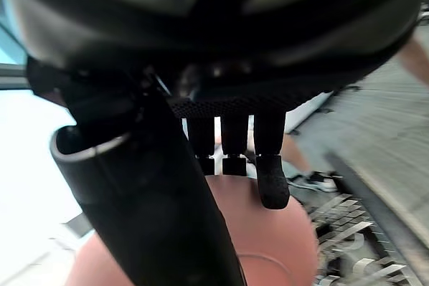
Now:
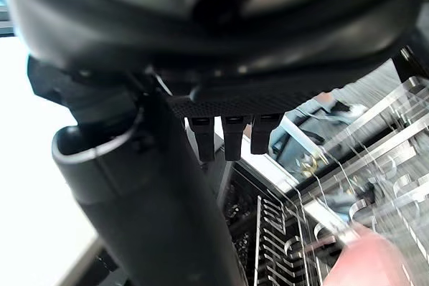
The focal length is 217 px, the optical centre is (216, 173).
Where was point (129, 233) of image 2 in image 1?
on the gripper
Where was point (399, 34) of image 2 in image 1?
on the gripper
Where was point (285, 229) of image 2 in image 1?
out of view
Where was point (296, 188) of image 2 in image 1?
hidden
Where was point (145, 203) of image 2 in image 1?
on the gripper
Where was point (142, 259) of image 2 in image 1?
on the gripper
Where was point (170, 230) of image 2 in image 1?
on the gripper
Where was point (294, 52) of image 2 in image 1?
on the gripper
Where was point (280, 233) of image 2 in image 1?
out of view
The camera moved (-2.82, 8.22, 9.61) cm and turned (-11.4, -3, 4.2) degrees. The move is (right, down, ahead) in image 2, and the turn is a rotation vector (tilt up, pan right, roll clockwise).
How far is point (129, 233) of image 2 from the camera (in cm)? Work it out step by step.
In image 1: it moves with the camera, so can't triangulate
Depth by eye ~ 5.7 cm
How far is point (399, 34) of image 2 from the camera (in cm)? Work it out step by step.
In image 1: it moves with the camera, so can't triangulate
Depth by eye ~ 4.5 cm
